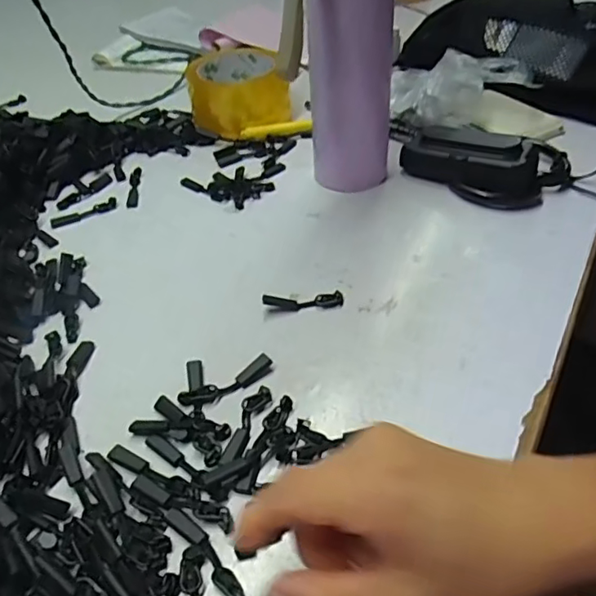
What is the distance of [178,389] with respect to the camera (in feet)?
1.064

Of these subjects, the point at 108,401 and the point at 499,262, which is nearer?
the point at 108,401

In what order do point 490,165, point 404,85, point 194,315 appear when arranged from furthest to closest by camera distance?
point 404,85 > point 490,165 > point 194,315

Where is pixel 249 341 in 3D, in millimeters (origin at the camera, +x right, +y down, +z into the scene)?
(-31, 28, 356)

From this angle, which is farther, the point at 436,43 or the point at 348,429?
the point at 436,43

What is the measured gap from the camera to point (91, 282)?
0.407m

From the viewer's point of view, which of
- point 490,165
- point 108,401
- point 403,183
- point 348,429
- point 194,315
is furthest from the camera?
point 403,183

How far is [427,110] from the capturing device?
514mm

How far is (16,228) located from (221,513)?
30.6 cm

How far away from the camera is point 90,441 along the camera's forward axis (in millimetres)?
308

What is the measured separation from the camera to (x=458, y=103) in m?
0.523

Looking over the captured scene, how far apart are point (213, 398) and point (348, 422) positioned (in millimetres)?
79

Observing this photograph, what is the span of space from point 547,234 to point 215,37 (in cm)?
48.6

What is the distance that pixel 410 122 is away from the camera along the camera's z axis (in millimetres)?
536

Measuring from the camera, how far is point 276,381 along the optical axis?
0.335m

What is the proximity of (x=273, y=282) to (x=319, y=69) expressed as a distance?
0.172 meters

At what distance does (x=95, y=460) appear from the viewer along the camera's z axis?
29.4cm

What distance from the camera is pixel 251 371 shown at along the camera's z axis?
333mm

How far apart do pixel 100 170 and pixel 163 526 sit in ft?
1.201

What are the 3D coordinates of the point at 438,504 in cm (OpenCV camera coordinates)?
(4.7, 6.8, 18.4)

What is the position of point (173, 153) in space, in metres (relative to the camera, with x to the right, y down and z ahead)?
(-0.121, -0.141, 0.541)

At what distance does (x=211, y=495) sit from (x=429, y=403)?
0.128 metres

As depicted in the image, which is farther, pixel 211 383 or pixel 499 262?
pixel 499 262
